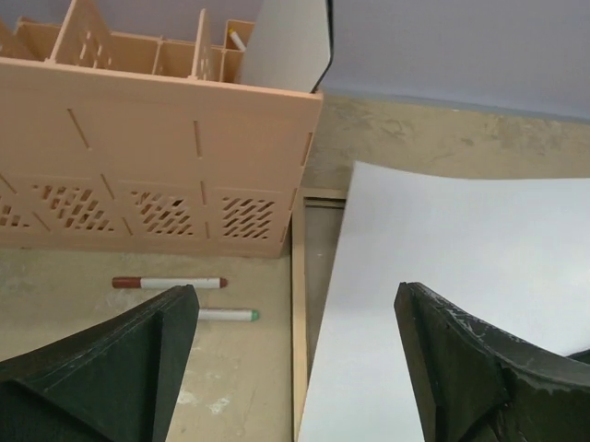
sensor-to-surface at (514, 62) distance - 62 cm
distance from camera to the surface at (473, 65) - 63 cm
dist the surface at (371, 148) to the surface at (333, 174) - 8 cm
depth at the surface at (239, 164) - 32 cm
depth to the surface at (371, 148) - 60 cm
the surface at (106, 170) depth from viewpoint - 33 cm
